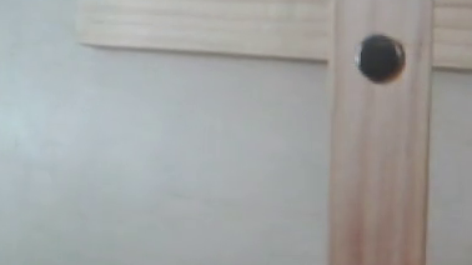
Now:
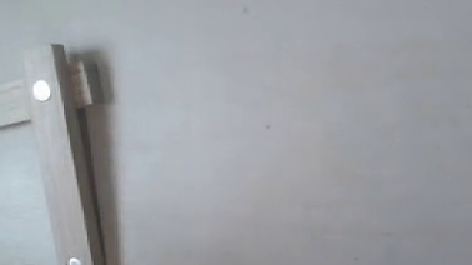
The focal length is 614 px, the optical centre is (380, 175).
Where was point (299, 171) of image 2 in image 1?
out of view
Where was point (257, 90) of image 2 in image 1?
out of view
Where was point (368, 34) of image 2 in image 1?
out of view
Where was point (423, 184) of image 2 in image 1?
out of view
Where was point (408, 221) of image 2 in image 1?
out of view
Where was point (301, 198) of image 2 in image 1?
out of view
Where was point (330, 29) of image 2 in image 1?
out of view
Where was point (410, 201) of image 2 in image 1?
out of view
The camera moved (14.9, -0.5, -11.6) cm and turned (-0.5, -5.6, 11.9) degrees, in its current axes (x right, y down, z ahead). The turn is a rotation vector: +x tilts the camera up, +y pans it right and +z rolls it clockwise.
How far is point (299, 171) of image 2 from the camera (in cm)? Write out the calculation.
In image 1: out of view, so can't triangulate
Depth ≈ 23.6 cm
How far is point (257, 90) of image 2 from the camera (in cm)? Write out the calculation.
In image 1: out of view, so can't triangulate
Depth ≈ 23.9 cm
